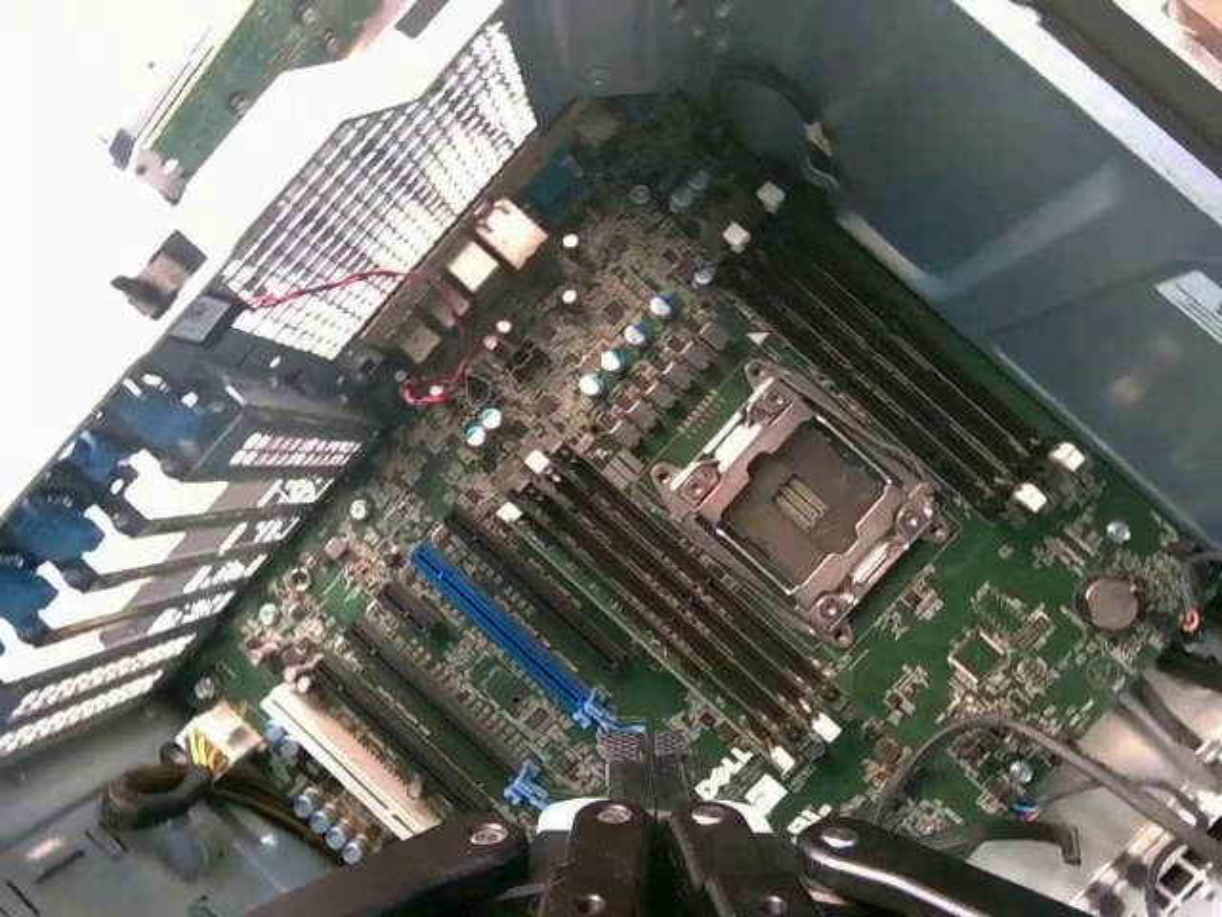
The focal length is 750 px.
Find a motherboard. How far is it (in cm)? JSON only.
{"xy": [722, 505], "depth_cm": 29.2}
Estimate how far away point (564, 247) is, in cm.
30.5
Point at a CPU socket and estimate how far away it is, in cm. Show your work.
Pixel: (795, 495)
Endpoints: (723, 427), (884, 573)
Span in pixels = √((884 − 723)² + (573 − 427)²) = 217 px
True span ≈ 8.5 cm
Distance from the camera = focal length × true span ÷ span in pixels = 750 × 8.5 ÷ 217 = 29.4 cm
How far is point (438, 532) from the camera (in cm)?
30.8
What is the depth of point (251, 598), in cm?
31.4
